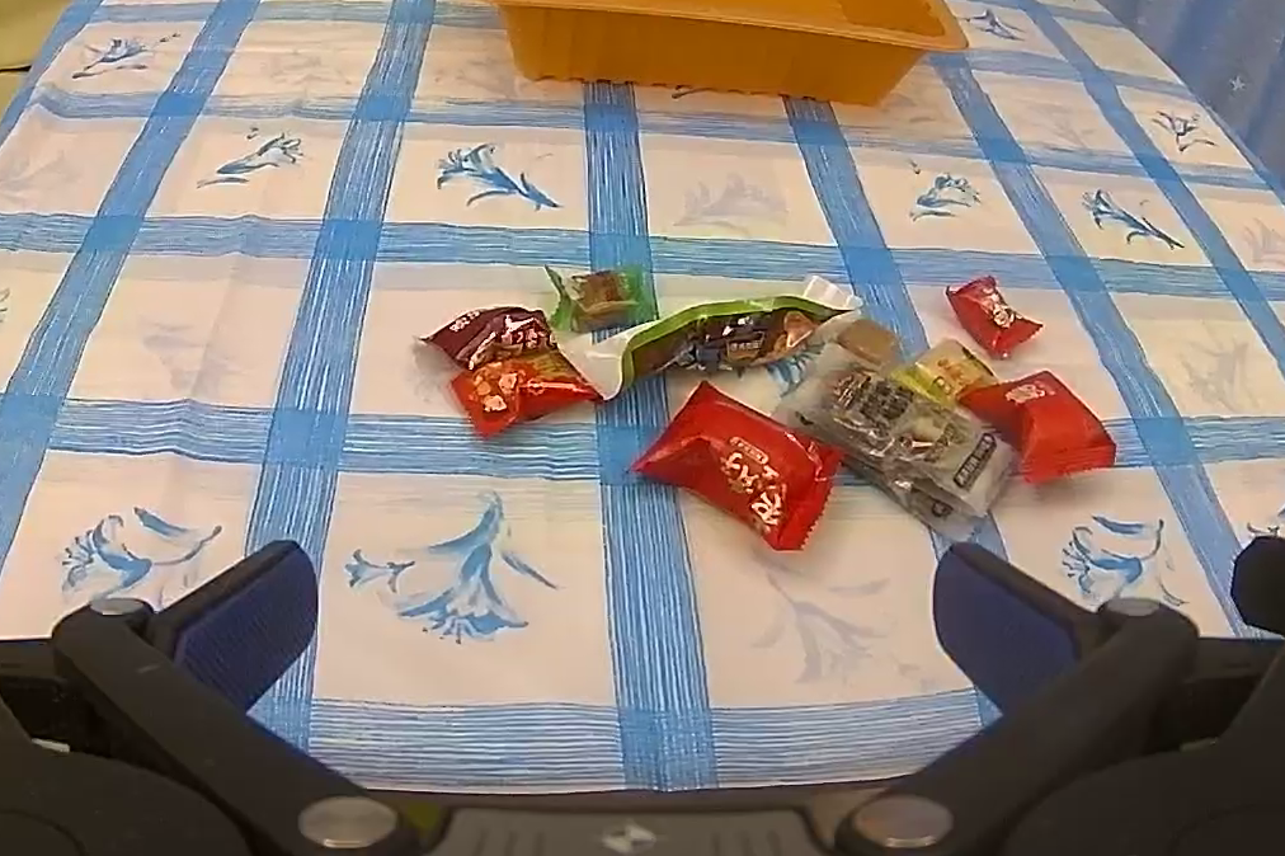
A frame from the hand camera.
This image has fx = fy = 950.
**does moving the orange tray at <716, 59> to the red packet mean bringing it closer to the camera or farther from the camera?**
closer

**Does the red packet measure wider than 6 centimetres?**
no

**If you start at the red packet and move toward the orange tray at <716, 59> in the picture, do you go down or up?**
up

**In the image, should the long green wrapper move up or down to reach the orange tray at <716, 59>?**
up

